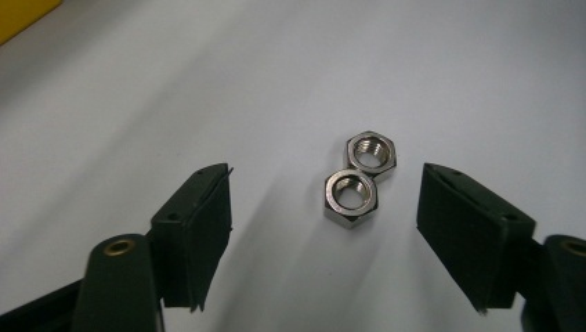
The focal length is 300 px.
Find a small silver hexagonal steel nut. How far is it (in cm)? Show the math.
Position in the image: (348, 179)
Endpoints: (350, 227), (352, 169)
Size in pixels = sqrt((352 - 350)**2 + (227 - 169)**2) = 58 px
True size ~ 2.3 cm
Distance = focal length * true size / size in pixels = 300 * 2.3 / 58 = 11.9 cm
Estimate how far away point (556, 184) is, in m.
0.128
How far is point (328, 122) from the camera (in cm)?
14.5
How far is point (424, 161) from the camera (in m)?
0.134
